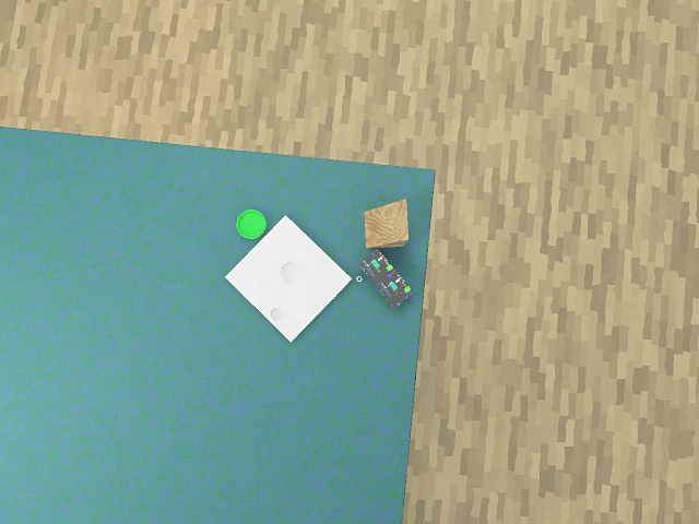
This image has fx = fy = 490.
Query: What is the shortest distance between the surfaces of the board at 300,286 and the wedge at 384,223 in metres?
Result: 0.063
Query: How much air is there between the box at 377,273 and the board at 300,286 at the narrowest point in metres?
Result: 0.028
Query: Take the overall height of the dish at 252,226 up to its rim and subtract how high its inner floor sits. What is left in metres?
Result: 0.007
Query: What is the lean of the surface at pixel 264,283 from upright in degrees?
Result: 90
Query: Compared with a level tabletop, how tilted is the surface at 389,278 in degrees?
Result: 0
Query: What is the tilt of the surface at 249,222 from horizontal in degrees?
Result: 1
